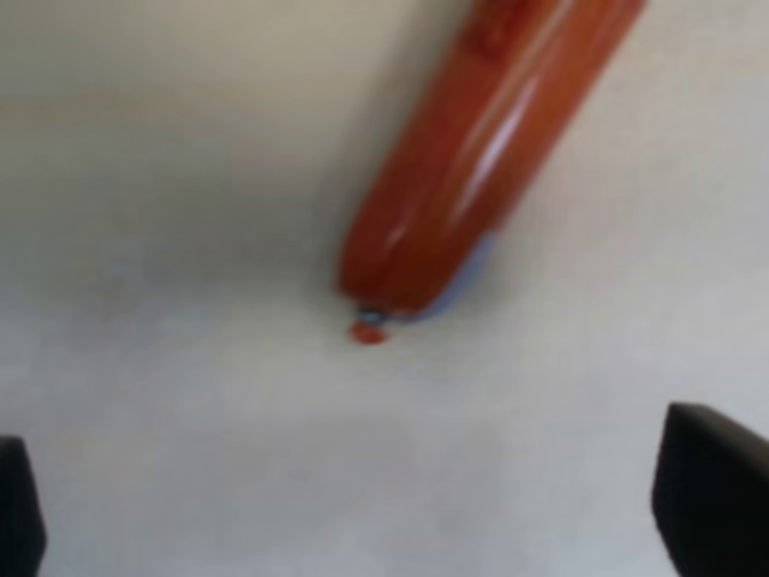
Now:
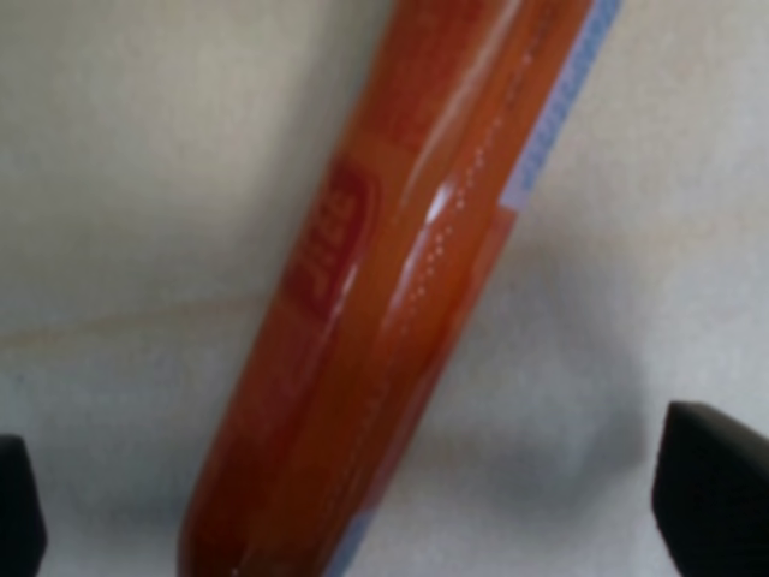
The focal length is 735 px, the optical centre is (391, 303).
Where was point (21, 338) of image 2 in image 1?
[219, 84]
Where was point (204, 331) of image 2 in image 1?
[365, 95]
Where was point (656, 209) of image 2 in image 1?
[738, 30]
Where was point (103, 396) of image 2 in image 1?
[278, 141]
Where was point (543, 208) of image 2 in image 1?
[650, 19]
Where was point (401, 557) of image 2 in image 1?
[494, 304]
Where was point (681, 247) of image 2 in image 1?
[753, 64]
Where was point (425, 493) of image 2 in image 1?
[520, 252]
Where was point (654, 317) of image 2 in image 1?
[723, 121]
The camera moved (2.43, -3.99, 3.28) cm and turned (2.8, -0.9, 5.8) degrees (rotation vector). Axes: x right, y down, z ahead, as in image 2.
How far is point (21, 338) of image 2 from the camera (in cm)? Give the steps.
Same point in image 1: (219, 84)
Lens distortion: small
Without the rotation = (219, 84) rotated by (-2.8, 0.9, -5.8) degrees = (214, 141)
Disparity in y = 141 - 338 = -197 px
Pixels from centre = 141 - 303 = -162 px
Depth = (focal length * move down - pixels from centre * move ahead) / disparity = (735 * (-3.99) - (-162) * 3.28) / (-197) = (-2932.65 - (-531.36)) / (-197) = -2401.29 / (-197) = 12.2 cm
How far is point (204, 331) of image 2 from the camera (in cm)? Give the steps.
Same point in image 1: (365, 95)
Lens distortion: small
Without the rotation = (365, 95) rotated by (-2.8, 0.9, -5.8) degrees = (358, 136)
Disparity in y = 136 - 331 = -195 px
Pixels from centre = 136 - 303 = -167 px
Depth = (focal length * move down - pixels from centre * move ahead) / disparity = (735 * (-3.99) - (-167) * 3.28) / (-195) = (-2932.65 - (-547.76)) / (-195) = -2384.89 / (-195) = 12.2 cm
